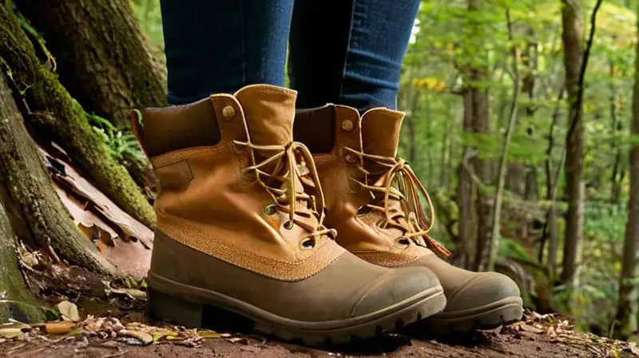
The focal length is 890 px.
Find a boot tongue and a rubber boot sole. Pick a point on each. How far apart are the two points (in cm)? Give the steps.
Boot tongue: at (269, 119), depth ≈ 87.0 cm
Rubber boot sole: at (283, 325), depth ≈ 84.9 cm
Difference in the image plane ≈ 19.8 cm
Depth difference = 87.0 - 84.9 = 2.1 cm
Distance = √(difference in the image plane² + depth difference²) = √(19.8² + 2.1²) = 19.9 cm
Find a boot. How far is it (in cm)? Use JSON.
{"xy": [259, 229], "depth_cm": 87.1}
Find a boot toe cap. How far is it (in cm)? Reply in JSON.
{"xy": [395, 289], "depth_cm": 83.2}
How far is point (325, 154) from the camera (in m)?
0.97
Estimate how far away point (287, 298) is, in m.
0.85
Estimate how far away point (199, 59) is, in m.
0.88
